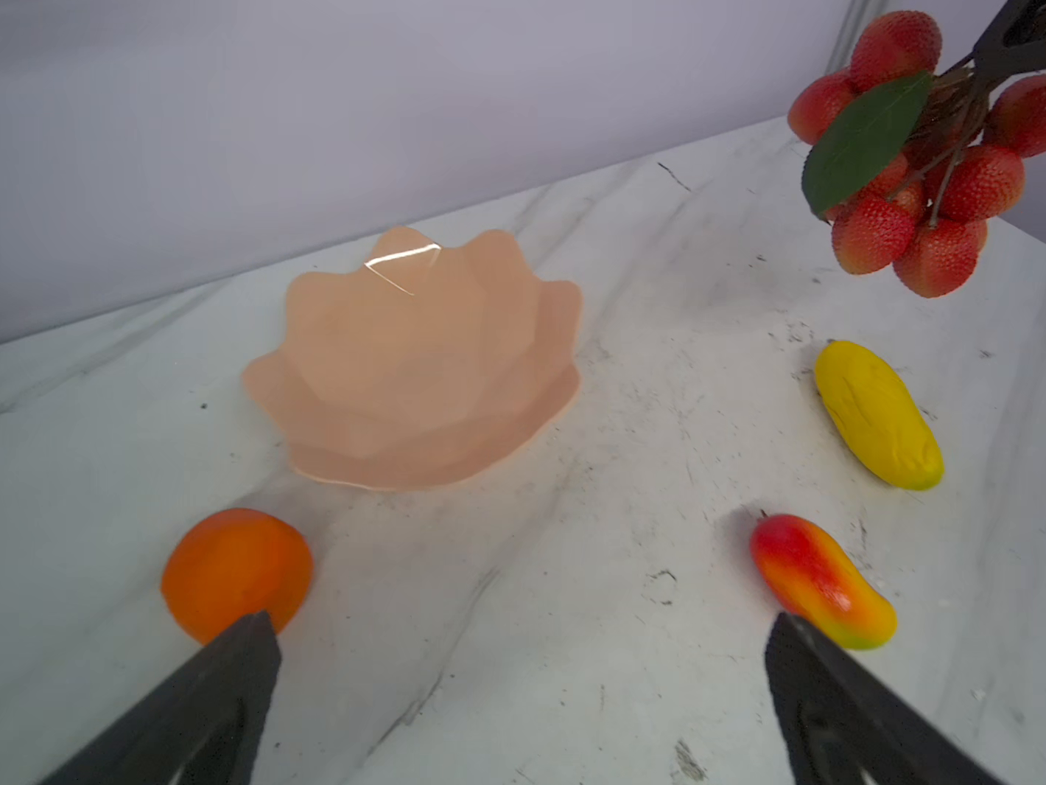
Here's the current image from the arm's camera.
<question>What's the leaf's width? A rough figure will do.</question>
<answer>4 cm</answer>
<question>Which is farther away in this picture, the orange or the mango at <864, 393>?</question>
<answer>the mango</answer>
